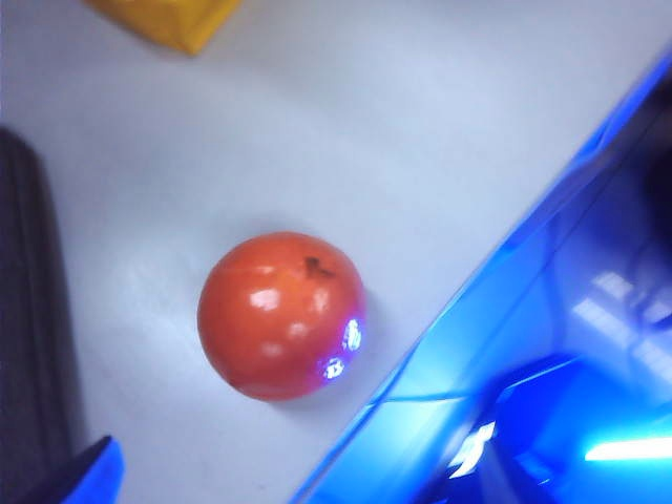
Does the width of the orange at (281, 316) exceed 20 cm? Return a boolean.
false
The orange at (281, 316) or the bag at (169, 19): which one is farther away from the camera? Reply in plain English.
In this photo, of the orange at (281, 316) and the bag at (169, 19), the more distant one is the bag.
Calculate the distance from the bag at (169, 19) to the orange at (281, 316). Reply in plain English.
distance from the bag at (169, 19) to the orange at (281, 316) is roughly 21.4 cm
